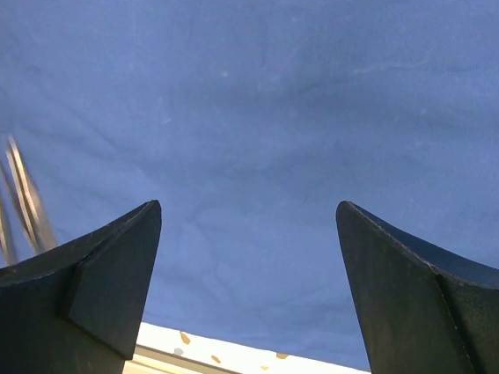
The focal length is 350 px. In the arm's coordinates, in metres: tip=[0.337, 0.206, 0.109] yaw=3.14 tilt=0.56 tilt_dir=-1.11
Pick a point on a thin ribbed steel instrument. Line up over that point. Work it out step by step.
Thin ribbed steel instrument: pixel (25, 194)
Going straight down, the gripper lands at: (286, 146)
Offset right in the picture ~ -0.241 m
Offset up in the picture ~ -0.067 m
Picture right, in the arm's axes = (cos(yaw), sin(yaw)) = (cos(3.14), sin(3.14)) = (-1.000, 0.002)
Picture up, in the arm's axes = (-sin(yaw), cos(yaw)) = (-0.002, -1.000)
Move = offset right * picture right + offset up * picture up = -0.241 * (-1.000, 0.002) + (-0.067) * (-0.002, -1.000) = (0.241, 0.067) m
New position = tip + move = (0.337, 0.206) + (0.241, 0.067) = (0.578, 0.273) m
Distance to move = sqrt(0.241**2 + 0.067**2) = 0.250 m
Already lined up (within 0.02 m)? 0.250 >= 0.02, so no
